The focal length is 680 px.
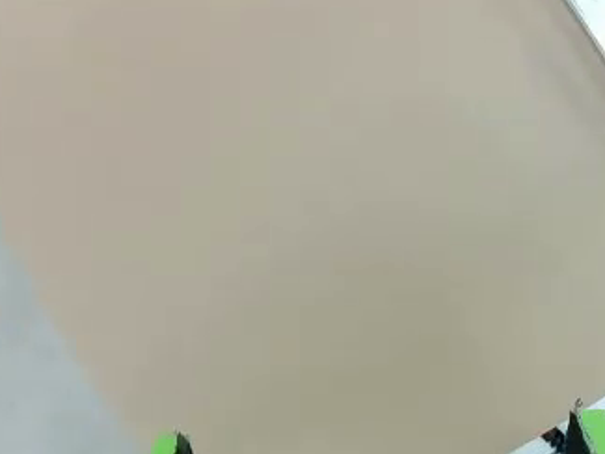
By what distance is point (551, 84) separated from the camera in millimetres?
473

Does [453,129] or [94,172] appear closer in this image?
[453,129]

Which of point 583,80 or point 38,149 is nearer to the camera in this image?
point 583,80

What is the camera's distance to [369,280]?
0.51 meters

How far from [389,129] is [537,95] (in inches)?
4.48

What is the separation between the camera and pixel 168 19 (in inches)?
20.20

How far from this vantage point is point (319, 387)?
53.1 cm

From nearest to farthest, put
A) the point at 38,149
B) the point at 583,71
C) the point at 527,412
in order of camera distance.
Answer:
the point at 583,71 < the point at 527,412 < the point at 38,149

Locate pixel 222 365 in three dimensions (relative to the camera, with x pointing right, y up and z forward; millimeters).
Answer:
(-66, -113, 542)

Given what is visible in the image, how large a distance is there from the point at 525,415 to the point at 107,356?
1.162 feet

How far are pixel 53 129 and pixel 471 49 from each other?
344 millimetres

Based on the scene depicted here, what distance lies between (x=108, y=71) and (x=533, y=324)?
39.3cm

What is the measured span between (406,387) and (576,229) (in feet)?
0.59

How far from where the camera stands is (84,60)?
52.9 centimetres

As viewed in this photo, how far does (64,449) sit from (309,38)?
56.19 inches

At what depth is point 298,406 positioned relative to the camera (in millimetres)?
536

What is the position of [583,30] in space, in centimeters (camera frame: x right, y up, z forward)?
(20.9, 14.9, 46.2)

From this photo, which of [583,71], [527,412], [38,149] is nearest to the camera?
[583,71]

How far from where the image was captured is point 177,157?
1.724 feet

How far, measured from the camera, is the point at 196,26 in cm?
51.0

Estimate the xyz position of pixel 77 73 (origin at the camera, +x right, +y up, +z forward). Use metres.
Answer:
(-0.187, 0.128, 0.531)

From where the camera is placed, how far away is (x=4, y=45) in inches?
21.24

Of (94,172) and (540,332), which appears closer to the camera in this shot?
(540,332)
